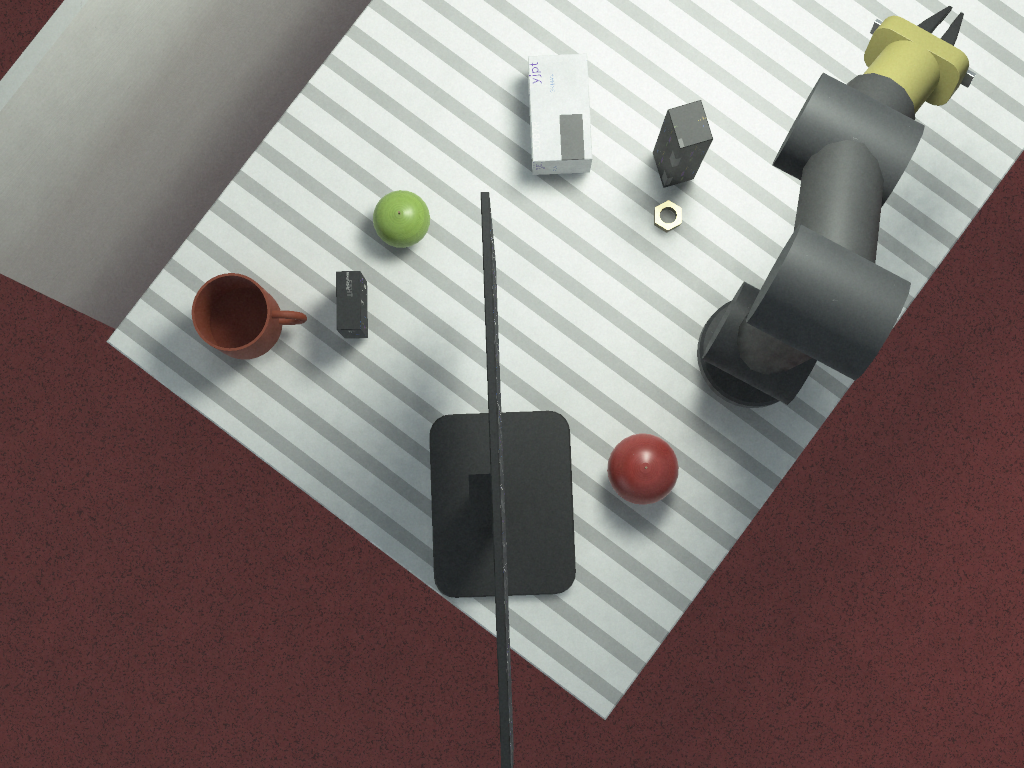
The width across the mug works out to 0.1 m.
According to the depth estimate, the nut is 1.9 m from the camera.
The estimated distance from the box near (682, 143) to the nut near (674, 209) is 0.2 m.
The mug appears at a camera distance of 1.9 m.
